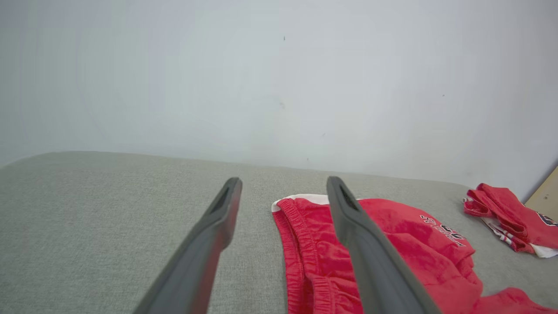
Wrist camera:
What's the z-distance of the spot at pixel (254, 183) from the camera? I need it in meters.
0.359 meters or so.
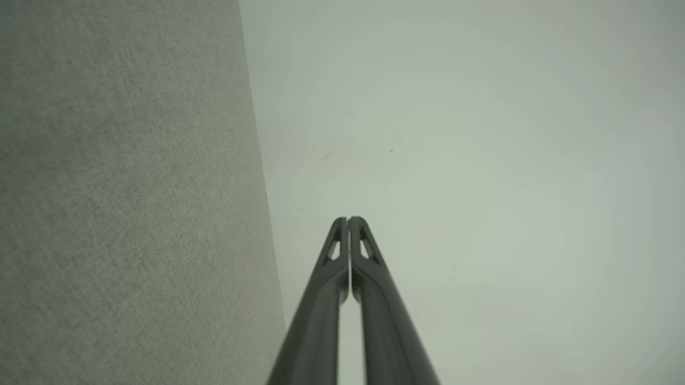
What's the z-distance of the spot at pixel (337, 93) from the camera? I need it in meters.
0.587 meters or so.
